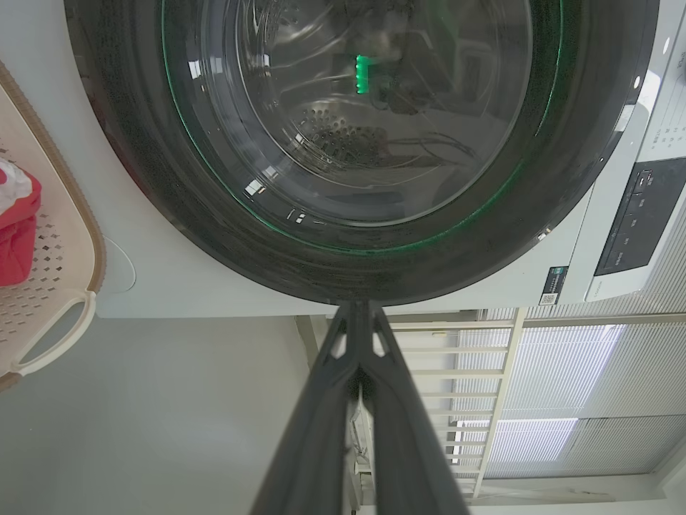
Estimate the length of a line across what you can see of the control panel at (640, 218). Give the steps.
True size ~ 15.4 cm
Opposite edges: (617, 272), (666, 159)
Size in pixels = sqrt((666 - 617)**2 + (272 - 159)**2) = 123 px
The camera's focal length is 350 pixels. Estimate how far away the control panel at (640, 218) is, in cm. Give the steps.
Depth = focal length * true size / size in pixels = 350 * 15.4 / 123 = 43.8 cm
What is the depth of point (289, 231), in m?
0.389
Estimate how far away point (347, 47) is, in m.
0.342
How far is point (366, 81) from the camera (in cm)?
35.8
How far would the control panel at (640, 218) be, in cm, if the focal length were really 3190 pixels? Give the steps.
Depth = focal length * true size / size in pixels = 3190 * 15.4 / 123 = 399.4 cm
